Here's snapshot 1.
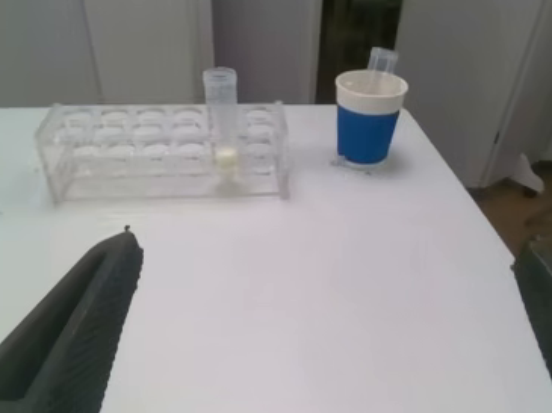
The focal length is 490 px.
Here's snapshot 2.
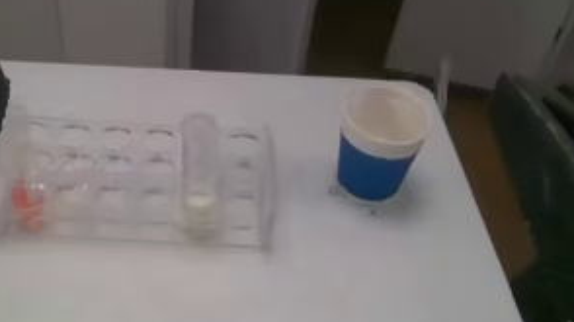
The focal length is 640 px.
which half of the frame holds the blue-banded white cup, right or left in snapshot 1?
right
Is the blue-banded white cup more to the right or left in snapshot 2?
right
